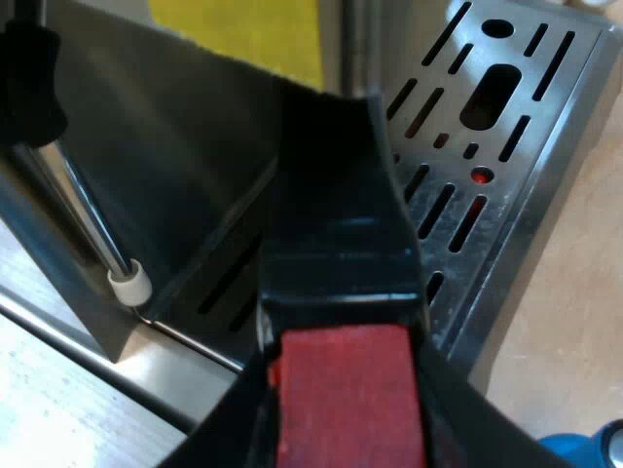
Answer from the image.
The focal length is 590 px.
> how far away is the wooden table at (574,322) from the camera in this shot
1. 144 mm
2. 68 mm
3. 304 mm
3
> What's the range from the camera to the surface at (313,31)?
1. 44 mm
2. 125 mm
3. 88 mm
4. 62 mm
4
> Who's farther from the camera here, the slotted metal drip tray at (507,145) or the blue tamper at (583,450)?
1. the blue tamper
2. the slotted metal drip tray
2
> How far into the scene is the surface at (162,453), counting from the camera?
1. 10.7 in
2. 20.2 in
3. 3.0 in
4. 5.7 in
3
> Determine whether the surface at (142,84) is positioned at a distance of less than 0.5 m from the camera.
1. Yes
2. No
1
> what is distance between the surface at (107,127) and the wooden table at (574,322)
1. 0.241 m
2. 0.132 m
1
